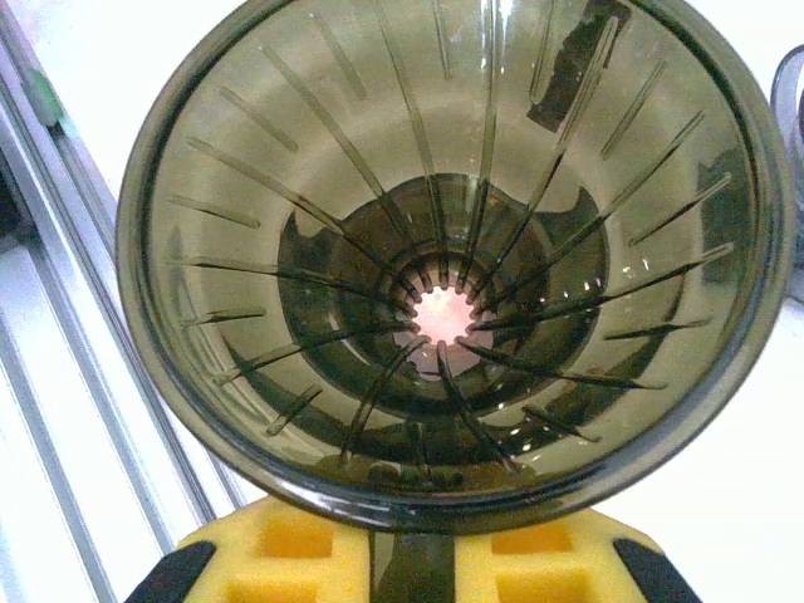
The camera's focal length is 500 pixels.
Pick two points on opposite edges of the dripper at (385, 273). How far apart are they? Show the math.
Real span ≈ 9.8 cm
Opposite edges: (118, 273), (788, 273)
Apparent span = 788 − 118 = 670 px
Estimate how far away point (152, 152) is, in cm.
8.4
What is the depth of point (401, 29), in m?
0.11
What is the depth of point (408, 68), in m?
0.12
